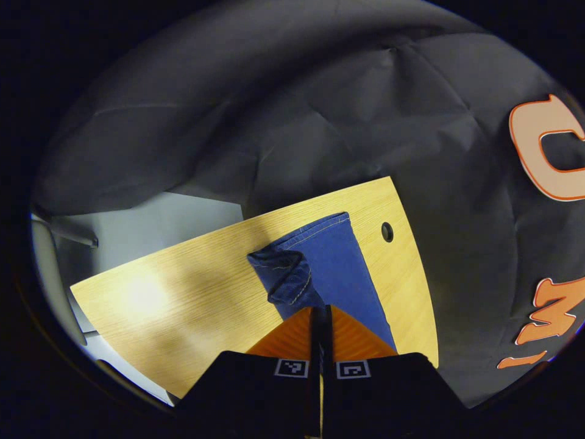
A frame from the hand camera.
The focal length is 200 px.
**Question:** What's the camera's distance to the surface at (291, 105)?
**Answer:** 451 millimetres

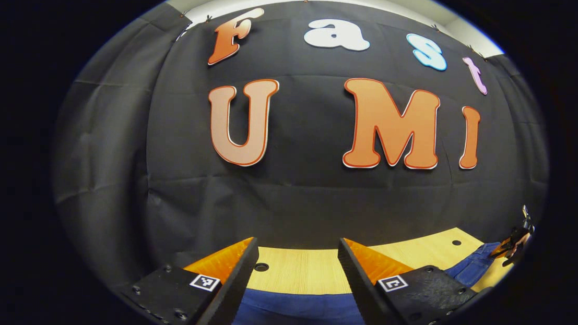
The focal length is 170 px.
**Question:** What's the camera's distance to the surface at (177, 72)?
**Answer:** 489 millimetres

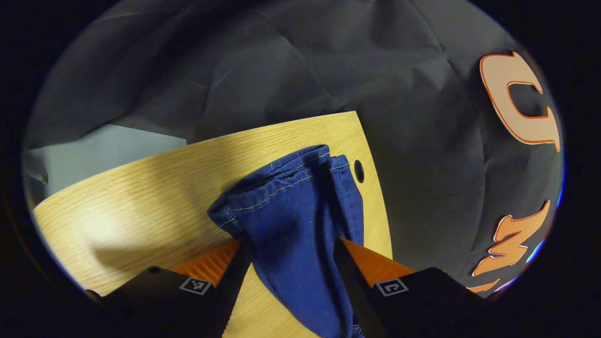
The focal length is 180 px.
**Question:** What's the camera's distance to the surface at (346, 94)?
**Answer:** 480 millimetres

